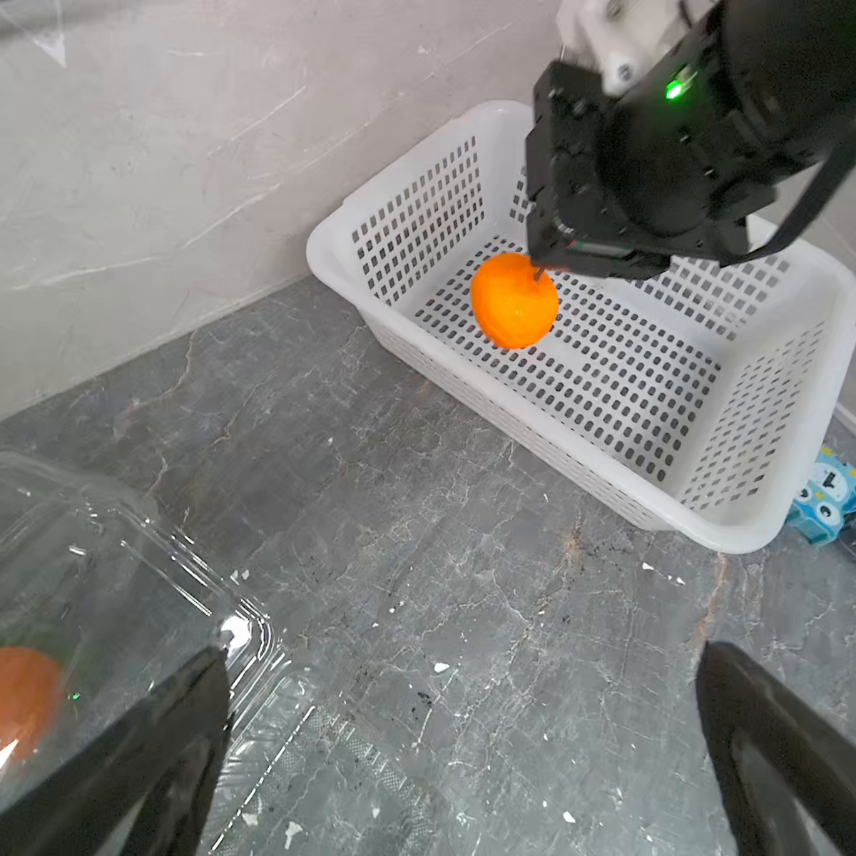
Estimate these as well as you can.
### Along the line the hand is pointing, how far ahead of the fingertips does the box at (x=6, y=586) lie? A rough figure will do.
Approx. 0.17 meters.

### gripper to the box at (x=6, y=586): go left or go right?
left

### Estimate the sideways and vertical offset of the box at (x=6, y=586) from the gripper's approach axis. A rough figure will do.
Left: 0.30 meters, then down: 0.15 meters.

